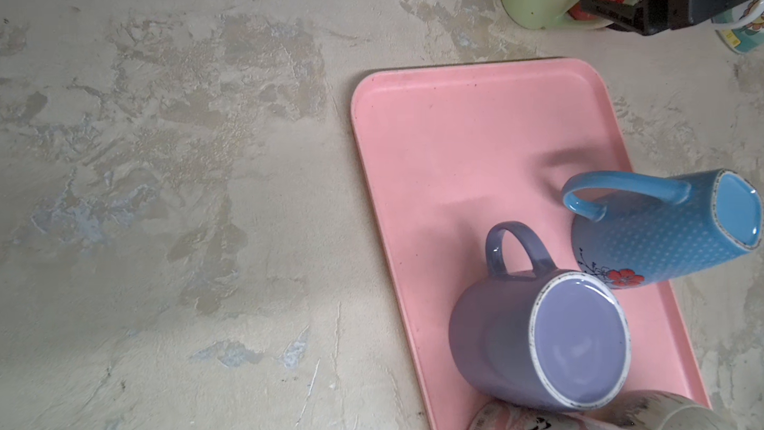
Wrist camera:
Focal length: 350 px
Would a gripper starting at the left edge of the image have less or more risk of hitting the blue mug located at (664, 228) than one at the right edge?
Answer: less
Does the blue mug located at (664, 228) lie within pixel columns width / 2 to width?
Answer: yes
